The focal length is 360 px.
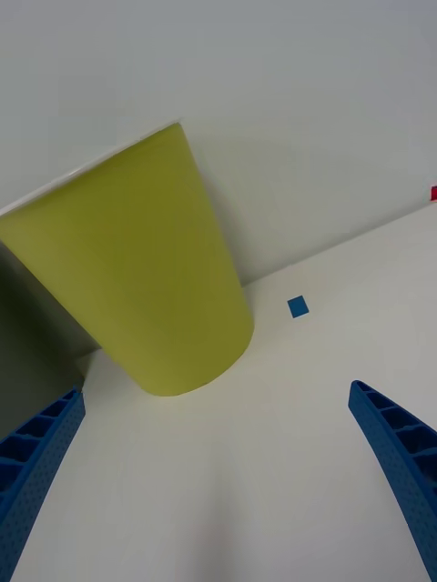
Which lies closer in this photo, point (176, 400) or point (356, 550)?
point (356, 550)

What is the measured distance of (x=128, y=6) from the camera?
350mm

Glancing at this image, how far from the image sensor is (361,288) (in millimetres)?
384

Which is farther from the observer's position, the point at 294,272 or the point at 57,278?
the point at 294,272

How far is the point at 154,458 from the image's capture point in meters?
0.31

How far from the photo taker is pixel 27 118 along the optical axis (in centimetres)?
38.8

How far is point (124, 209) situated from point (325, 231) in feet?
1.01

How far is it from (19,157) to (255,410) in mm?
377

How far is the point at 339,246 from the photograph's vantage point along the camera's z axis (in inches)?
18.95

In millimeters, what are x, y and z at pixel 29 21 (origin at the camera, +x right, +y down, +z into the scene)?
(-184, -266, 348)

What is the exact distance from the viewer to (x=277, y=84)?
0.39 m

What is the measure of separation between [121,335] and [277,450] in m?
0.17

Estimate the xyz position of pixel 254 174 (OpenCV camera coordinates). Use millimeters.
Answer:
(46, -145, 438)

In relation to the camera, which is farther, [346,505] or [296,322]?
[296,322]

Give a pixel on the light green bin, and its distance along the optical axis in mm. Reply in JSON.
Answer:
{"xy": [147, 274], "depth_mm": 294}

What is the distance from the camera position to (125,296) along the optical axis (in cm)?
30.0

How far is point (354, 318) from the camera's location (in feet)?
1.14

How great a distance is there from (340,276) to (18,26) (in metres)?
0.42
